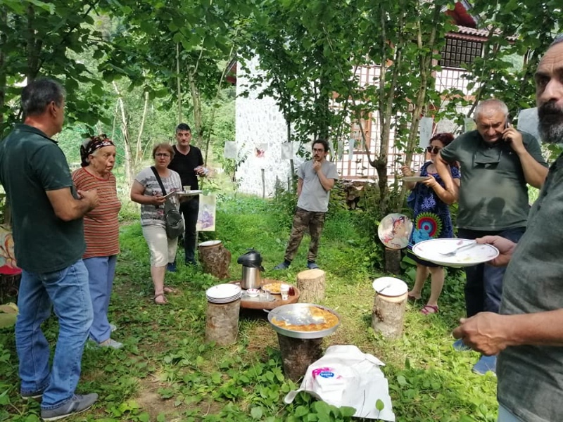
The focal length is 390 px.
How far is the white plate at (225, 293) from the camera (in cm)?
362.9
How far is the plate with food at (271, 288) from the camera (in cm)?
431.2
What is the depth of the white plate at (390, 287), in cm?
385.5
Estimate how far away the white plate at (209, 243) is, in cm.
529.3
